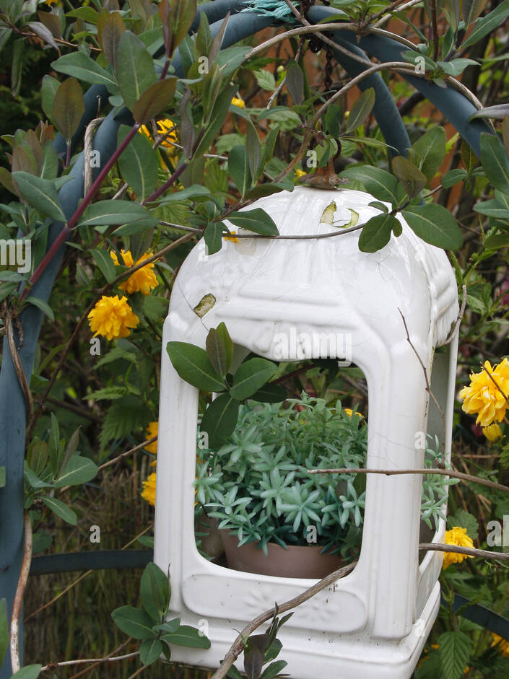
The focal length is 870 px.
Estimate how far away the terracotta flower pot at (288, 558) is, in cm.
93.0
